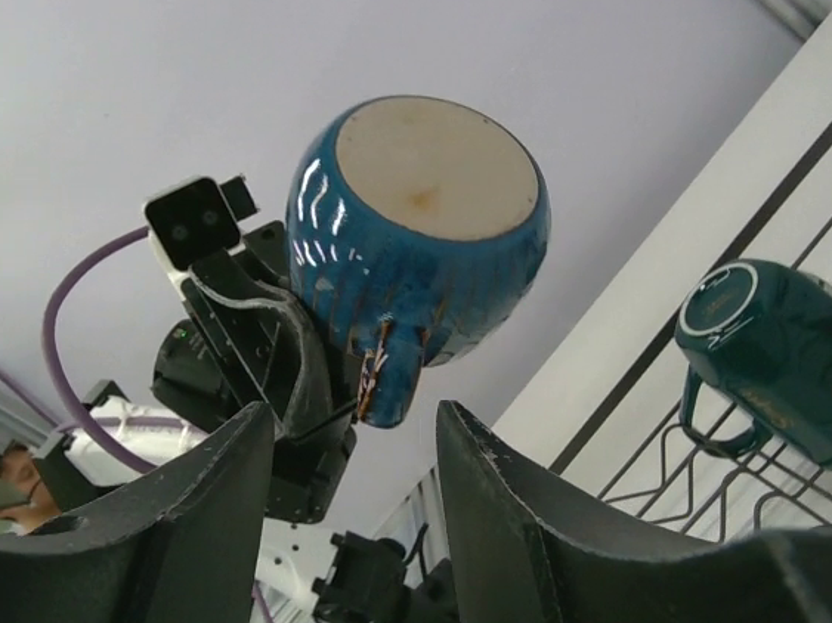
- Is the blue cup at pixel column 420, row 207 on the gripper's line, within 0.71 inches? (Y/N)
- N.
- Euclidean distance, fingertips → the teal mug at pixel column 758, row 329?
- 10.1 inches.
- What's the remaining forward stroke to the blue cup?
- 2.1 inches.
